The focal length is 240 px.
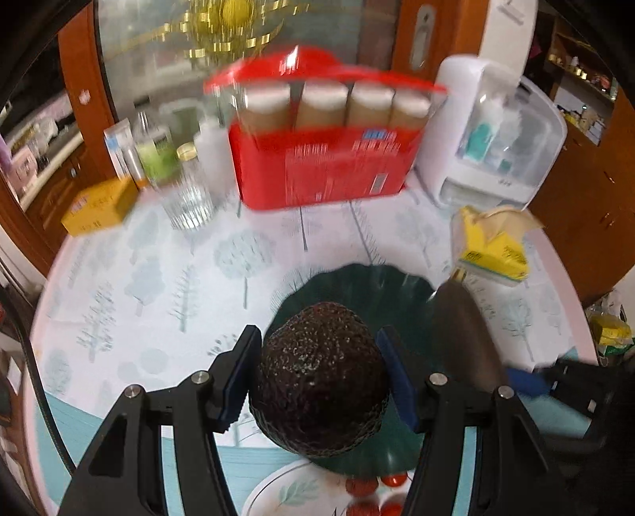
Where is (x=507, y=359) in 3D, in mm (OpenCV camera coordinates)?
(272, 129, 250)

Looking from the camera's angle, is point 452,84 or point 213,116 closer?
point 452,84

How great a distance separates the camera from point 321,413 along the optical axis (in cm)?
7.1

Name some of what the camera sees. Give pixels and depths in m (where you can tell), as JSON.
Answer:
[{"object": "yellow carton", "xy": [492, 246], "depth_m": 0.291}, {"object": "tree-print cloth", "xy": [159, 286], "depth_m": 0.290}, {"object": "banana", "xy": [464, 330]}, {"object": "glass", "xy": [191, 199]}, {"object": "white appliance", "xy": [492, 135], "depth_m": 0.325}, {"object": "yellow box", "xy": [99, 206]}]

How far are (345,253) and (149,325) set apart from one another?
11.24 inches

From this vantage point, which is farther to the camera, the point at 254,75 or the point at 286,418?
the point at 254,75

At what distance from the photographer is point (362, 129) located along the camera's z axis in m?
0.272

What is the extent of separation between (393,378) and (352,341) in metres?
0.024

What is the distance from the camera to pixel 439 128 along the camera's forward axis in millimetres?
323

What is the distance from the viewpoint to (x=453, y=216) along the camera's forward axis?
1.228ft

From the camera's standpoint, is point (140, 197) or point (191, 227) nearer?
point (191, 227)

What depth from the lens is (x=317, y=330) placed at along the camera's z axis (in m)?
0.091

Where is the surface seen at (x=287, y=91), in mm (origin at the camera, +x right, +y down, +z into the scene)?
(-32, -202, 224)

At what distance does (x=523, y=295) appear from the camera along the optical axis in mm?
309

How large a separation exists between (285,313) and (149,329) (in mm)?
183

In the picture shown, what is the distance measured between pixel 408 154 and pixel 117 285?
0.493 metres

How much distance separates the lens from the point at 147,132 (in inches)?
12.11

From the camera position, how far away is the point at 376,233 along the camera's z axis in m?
0.363
